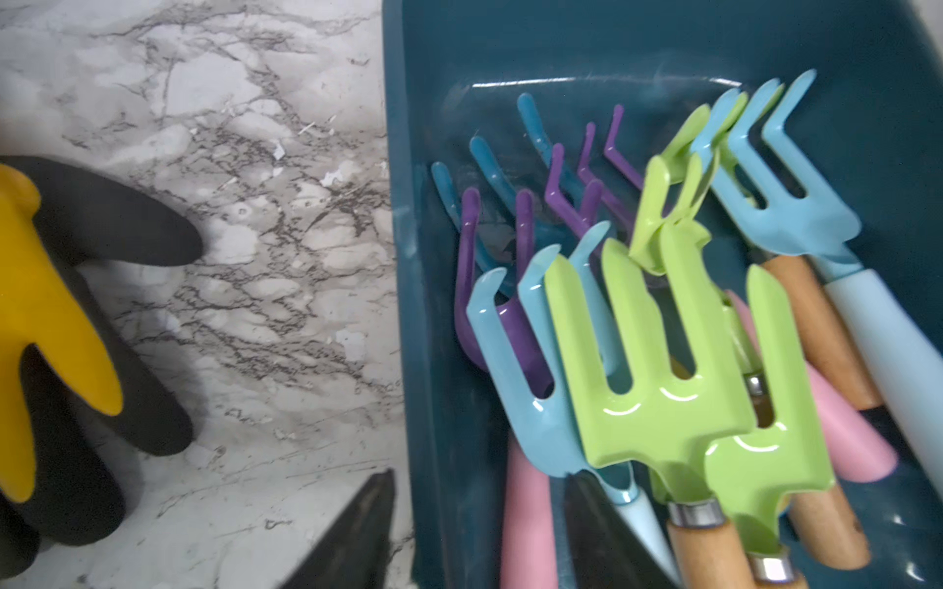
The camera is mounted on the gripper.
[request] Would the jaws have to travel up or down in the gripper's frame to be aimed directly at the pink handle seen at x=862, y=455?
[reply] Move down.
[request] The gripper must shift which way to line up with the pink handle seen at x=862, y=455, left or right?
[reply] right
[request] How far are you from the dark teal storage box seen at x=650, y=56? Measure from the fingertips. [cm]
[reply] 24.1 cm, roughly.
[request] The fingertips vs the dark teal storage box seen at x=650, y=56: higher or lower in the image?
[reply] The fingertips are lower in the image.
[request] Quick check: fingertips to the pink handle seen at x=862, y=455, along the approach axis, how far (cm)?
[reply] About 4.4 cm, forward only.
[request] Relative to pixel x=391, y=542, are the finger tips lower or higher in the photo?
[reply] In the photo, the finger tips appear higher than pixel x=391, y=542.
